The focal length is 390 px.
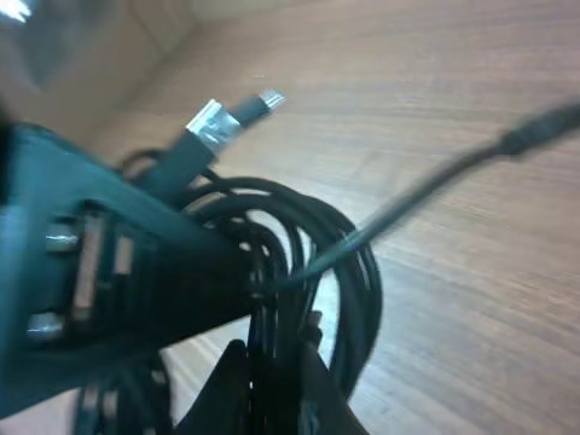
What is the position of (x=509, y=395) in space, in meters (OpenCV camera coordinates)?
(0.125, 0.102, 0.227)

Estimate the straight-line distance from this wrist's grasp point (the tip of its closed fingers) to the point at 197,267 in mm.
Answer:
33

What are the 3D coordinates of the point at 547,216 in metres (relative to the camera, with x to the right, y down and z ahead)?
(0.178, 0.000, 0.276)

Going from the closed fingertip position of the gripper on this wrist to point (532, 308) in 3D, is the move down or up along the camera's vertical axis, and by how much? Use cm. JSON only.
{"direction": "down", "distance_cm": 2.2}

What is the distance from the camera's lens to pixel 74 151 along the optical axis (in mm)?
90

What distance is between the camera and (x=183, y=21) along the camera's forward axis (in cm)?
83.2

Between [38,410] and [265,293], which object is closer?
[265,293]

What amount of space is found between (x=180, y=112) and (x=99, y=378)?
0.599m

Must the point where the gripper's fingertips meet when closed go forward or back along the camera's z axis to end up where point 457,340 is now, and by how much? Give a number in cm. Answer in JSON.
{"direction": "forward", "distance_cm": 16.1}

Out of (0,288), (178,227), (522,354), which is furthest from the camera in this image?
(522,354)

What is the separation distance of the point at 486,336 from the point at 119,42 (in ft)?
2.652

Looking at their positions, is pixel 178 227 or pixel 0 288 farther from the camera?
pixel 178 227

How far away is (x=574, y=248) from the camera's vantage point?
25.8 cm

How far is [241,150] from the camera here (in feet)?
1.619

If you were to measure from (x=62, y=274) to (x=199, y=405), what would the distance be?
0.160ft

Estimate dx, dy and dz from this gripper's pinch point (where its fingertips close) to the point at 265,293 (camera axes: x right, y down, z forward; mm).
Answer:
(-3, -14, 14)

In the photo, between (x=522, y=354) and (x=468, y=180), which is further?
(x=468, y=180)

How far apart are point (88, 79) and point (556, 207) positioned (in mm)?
780

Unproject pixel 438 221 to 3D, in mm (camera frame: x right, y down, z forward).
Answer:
(116, 3, 312)

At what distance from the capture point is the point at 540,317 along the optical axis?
0.243 metres

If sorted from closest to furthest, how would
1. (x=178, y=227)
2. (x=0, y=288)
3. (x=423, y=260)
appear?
(x=0, y=288) → (x=178, y=227) → (x=423, y=260)

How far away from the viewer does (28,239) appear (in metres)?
0.082

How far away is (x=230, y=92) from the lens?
59.8 centimetres

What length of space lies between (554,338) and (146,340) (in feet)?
0.776

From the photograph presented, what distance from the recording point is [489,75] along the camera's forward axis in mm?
378

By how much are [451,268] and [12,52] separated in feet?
0.908

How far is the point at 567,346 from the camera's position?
22.9 centimetres
